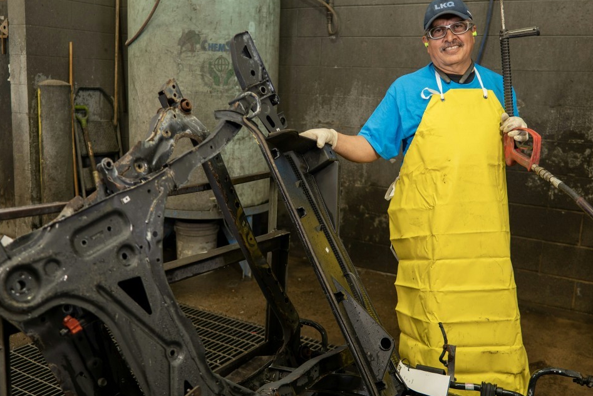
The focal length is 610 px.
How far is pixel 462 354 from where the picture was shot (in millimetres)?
2313

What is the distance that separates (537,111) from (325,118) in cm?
147

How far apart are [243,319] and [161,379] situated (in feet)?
6.91

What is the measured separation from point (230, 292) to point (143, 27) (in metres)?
1.87

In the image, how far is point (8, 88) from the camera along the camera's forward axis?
510 centimetres

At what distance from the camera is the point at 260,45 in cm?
420

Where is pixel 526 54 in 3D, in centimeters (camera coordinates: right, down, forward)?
(143, -89, 387)

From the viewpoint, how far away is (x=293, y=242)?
16.6 feet

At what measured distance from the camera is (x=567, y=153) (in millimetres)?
3831

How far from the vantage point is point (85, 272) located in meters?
1.43

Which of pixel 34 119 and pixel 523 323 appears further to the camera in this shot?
pixel 34 119

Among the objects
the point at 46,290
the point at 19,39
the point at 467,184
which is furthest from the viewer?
the point at 19,39

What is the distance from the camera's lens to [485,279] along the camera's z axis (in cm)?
234

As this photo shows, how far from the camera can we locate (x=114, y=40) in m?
5.12

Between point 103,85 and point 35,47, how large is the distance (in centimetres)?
66

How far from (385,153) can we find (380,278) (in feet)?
6.95

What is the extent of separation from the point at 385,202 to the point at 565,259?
1228mm

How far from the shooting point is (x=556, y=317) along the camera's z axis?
3.93 metres

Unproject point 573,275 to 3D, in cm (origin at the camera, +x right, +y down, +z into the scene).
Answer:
(173, 49, 391)

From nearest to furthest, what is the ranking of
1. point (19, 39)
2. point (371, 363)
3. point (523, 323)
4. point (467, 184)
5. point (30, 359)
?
point (371, 363), point (467, 184), point (30, 359), point (523, 323), point (19, 39)

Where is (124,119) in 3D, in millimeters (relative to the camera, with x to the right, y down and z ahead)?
(-1479, -677, 5244)

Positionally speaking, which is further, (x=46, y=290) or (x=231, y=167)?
(x=231, y=167)

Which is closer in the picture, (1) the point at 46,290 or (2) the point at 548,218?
(1) the point at 46,290
